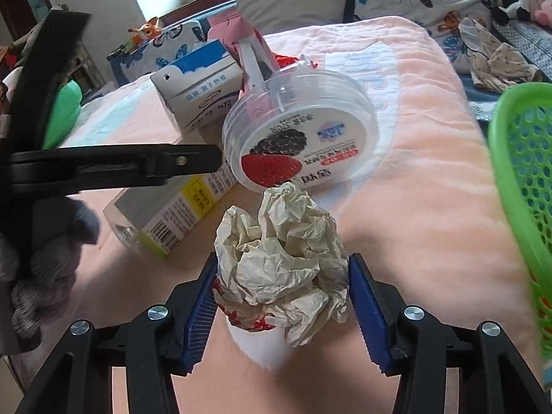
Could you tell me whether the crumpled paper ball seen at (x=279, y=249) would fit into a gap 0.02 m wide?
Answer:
no
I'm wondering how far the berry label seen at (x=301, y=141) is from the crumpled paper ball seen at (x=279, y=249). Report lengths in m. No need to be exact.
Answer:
0.07 m
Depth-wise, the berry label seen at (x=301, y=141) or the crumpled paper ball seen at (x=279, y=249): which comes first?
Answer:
the crumpled paper ball
